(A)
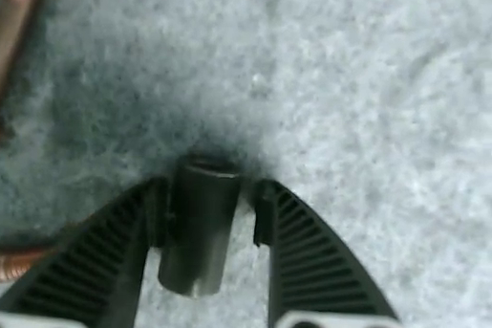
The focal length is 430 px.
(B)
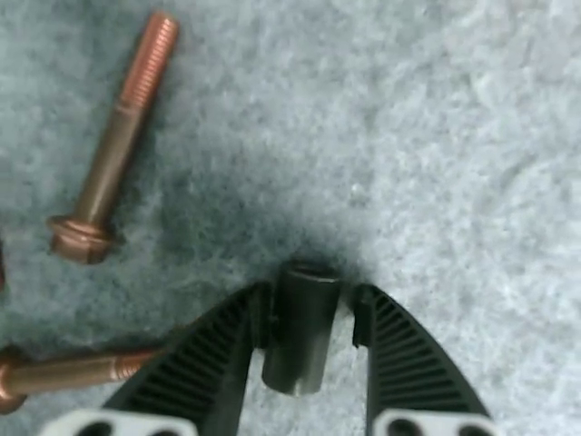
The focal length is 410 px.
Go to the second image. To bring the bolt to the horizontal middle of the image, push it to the right.
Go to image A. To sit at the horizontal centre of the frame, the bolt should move right.
